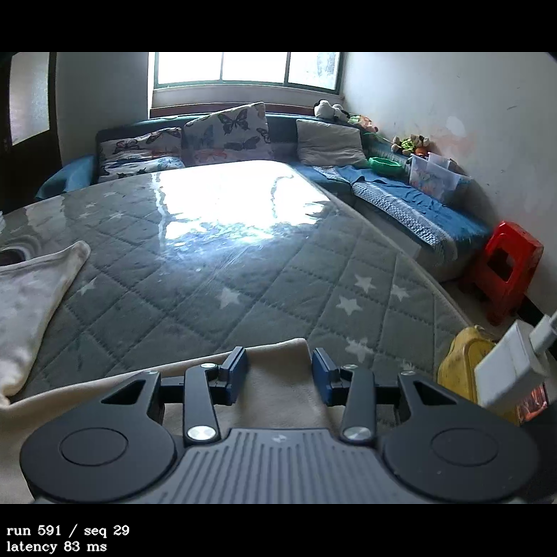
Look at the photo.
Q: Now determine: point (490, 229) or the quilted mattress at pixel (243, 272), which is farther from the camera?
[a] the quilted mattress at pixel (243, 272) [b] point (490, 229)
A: [b] point (490, 229)
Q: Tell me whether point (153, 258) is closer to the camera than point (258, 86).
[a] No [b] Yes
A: [b] Yes
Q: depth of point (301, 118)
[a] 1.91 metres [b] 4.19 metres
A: [a] 1.91 metres
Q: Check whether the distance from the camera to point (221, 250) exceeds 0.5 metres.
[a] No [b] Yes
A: [a] No
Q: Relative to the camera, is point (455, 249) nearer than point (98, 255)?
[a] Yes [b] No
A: [b] No
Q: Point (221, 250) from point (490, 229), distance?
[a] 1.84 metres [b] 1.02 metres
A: [a] 1.84 metres
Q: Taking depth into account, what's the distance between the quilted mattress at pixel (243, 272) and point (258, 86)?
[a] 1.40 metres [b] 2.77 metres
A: [b] 2.77 metres
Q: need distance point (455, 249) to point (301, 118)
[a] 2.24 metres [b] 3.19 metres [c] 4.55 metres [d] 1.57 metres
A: [d] 1.57 metres
